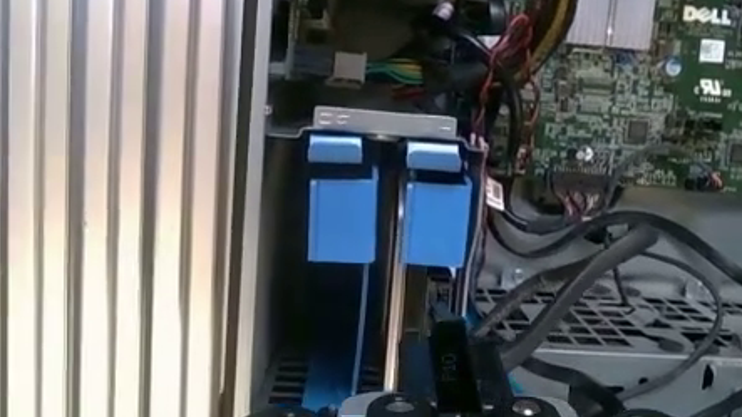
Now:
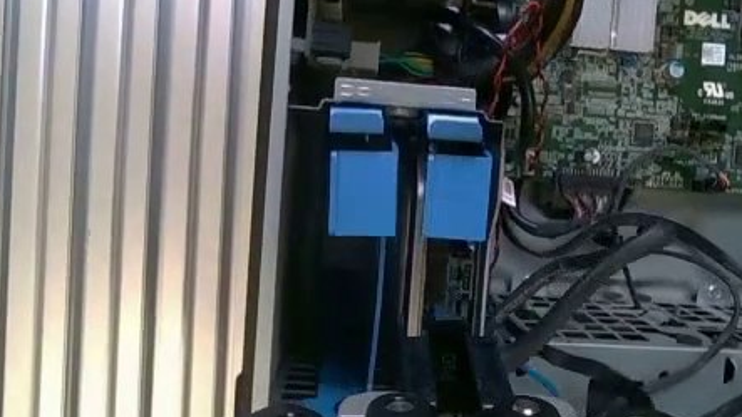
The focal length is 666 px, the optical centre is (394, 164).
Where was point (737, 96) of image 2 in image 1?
[735, 94]
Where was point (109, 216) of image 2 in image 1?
[104, 209]
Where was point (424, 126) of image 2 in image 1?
[404, 154]
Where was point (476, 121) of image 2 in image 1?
[455, 150]
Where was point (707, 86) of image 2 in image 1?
[704, 83]
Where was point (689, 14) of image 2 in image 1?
[688, 9]
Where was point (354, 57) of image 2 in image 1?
[338, 69]
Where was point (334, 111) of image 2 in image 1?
[313, 140]
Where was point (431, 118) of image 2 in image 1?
[411, 146]
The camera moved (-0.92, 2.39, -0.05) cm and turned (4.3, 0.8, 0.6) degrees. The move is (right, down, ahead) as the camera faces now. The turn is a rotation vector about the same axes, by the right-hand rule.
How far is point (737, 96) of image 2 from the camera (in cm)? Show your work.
In image 1: (735, 94)
Lens distortion: small
Without the rotation = (735, 94) rotated by (-4.3, -0.8, -0.6) degrees = (721, 141)
Disparity in y = 141 − 96 = 45 px
Pixels from centre = 141 − 164 = -23 px
Depth = (focal length × move down − pixels from centre × move ahead) ÷ disparity = (666 × 2.39 − (-23) × (-0.05)) ÷ 45 = (1591.74 − 1.15) ÷ 45 = 1590.59 ÷ 45 = 35.3 cm
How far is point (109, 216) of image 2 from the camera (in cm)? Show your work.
In image 1: (104, 209)
Lens distortion: small
Without the rotation = (104, 209) rotated by (-4.3, -0.8, -0.6) degrees = (91, 263)
Disparity in y = 263 − 216 = 47 px
Pixels from centre = 263 − 164 = 99 px
Depth = (focal length × move down − pixels from centre × move ahead) ÷ disparity = (666 × 2.39 − 99 × (-0.05)) ÷ 47 = (1591.74 − (-4.95)) ÷ 47 = 1596.69 ÷ 47 = 34.0 cm
